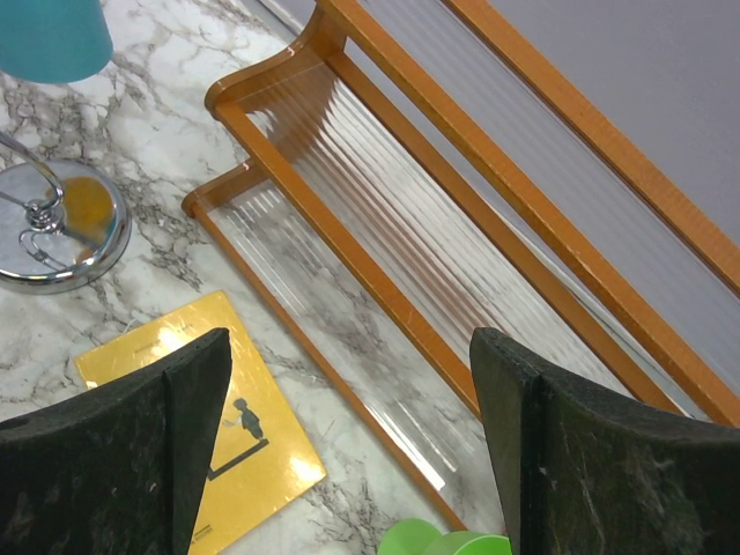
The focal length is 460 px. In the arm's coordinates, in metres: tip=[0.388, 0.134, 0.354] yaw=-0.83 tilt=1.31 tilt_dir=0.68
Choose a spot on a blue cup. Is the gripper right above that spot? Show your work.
Blue cup: at (54, 41)
Going straight down, the gripper lands at: (276, 434)
Offset right in the image: about -0.181 m
Offset up in the image: about 0.229 m
Image right, in the arm's axes = (cos(yaw), sin(yaw)) = (cos(-0.83), sin(-0.83)) = (0.675, -0.738)
Image up, in the arm's axes = (-sin(yaw), cos(yaw)) = (0.738, 0.675)
Move = offset right * image right + offset up * image up = -0.181 * (0.675, -0.738) + 0.229 * (0.738, 0.675) = (0.047, 0.288) m
Target = tip + move = (0.388, 0.134) + (0.047, 0.288) = (0.435, 0.422) m
Distance to move = sqrt(0.047^2 + 0.288^2) = 0.292 m
Lined up (within 0.02 m)? 0.292 >= 0.02, so no
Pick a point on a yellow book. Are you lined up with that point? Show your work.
Yellow book: at (266, 463)
Going straight down, the gripper lands at: (276, 434)
Offset right in the image: about -0.008 m
Offset up in the image: about -0.025 m
Image right, in the arm's axes = (cos(yaw), sin(yaw)) = (cos(-0.83), sin(-0.83)) = (0.675, -0.738)
Image up, in the arm's axes = (-sin(yaw), cos(yaw)) = (0.738, 0.675)
Move = offset right * image right + offset up * image up = -0.008 * (0.675, -0.738) + (-0.025) * (0.738, 0.675) = (-0.024, -0.011) m
Target = tip + move = (0.388, 0.134) + (-0.024, -0.011) = (0.364, 0.123) m
Distance to move = sqrt((-0.024)^2 + (-0.011)^2) = 0.026 m
Lined up (within 0.02 m)? 0.026 >= 0.02, so no
